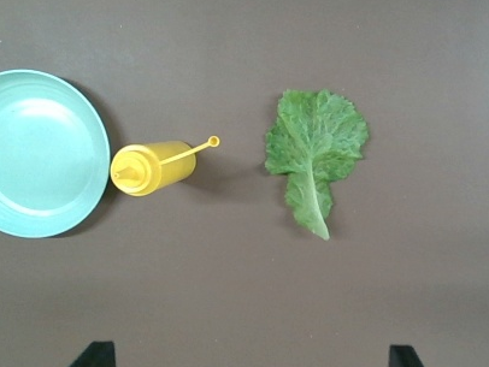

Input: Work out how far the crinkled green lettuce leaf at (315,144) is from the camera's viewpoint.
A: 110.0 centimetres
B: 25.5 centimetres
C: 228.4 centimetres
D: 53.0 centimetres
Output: D
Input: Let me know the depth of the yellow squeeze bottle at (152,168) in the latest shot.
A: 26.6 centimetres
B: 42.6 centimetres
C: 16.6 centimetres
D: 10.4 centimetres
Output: B
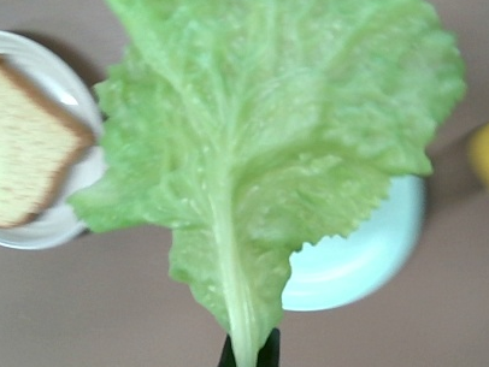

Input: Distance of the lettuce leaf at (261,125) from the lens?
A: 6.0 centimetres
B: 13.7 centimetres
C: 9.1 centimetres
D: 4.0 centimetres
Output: B
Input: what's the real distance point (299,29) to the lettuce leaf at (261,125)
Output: 3.1 centimetres
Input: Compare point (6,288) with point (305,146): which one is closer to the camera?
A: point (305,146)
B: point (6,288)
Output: A
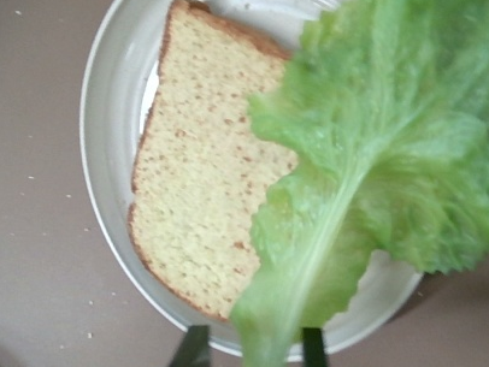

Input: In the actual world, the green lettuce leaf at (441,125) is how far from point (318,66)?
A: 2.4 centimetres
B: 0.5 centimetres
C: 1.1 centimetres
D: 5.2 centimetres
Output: D
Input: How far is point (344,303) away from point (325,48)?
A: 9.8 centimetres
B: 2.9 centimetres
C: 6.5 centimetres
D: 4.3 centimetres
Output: A
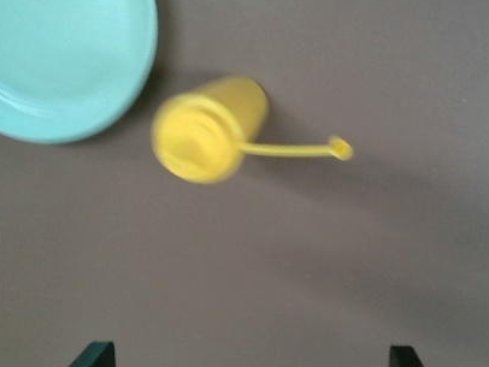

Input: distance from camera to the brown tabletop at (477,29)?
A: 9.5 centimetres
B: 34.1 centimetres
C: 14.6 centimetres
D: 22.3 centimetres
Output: B
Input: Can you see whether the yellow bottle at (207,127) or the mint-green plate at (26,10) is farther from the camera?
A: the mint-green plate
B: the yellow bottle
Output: A
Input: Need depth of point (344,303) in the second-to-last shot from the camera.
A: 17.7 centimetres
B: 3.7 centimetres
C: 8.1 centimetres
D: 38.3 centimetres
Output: A
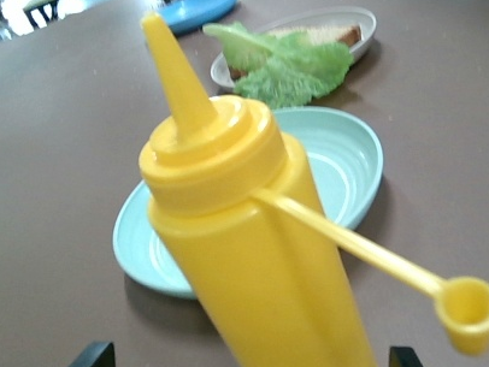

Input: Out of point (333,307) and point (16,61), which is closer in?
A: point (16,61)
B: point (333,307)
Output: B
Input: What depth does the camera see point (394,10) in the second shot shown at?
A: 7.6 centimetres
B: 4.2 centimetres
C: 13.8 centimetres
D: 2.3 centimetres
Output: C
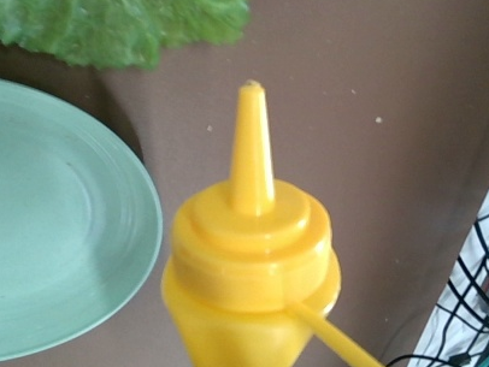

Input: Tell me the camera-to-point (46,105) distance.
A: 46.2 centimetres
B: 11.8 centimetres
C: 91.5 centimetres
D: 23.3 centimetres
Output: D
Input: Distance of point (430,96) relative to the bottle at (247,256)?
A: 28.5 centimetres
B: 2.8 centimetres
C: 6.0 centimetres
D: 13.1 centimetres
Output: A
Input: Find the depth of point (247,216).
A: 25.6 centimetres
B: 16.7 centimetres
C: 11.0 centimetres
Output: C
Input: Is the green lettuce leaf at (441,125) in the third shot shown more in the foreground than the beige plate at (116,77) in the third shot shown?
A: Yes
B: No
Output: A
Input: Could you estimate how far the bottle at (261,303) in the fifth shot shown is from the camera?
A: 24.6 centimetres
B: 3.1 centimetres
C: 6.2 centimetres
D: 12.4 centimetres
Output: D
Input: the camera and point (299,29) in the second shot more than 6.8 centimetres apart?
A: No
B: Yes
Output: B
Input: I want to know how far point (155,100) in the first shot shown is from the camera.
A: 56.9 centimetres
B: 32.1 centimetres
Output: A
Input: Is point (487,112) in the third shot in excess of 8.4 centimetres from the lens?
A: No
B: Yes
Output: B
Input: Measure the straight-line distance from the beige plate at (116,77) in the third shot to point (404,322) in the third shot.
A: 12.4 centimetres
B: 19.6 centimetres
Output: B
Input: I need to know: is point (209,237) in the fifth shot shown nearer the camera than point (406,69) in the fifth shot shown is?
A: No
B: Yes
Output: B
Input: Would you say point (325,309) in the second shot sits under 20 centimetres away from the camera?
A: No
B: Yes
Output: A
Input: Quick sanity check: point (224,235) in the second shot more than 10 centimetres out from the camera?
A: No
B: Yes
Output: B
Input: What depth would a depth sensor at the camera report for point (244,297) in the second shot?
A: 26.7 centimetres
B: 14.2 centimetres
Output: B
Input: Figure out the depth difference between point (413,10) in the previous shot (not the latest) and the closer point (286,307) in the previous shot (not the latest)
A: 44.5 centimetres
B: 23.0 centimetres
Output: A
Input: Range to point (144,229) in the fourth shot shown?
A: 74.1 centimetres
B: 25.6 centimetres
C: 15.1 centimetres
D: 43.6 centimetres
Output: D
